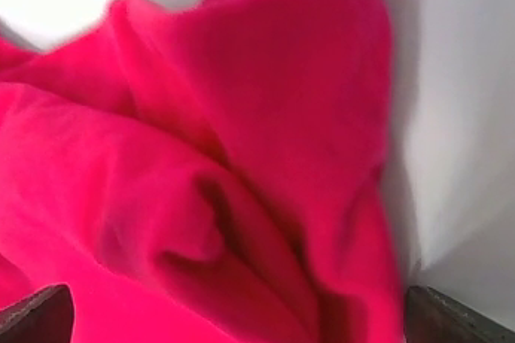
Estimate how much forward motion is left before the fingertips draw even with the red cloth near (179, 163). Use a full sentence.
For the fingertips to be even with the red cloth near (179, 163), the arm must advance 1.4 cm.

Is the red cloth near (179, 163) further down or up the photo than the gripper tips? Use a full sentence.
The red cloth near (179, 163) is further up in the photo.

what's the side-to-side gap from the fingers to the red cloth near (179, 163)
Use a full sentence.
The arm's lateral step to align the jaws with the red cloth near (179, 163) is 1.2 cm to the left.

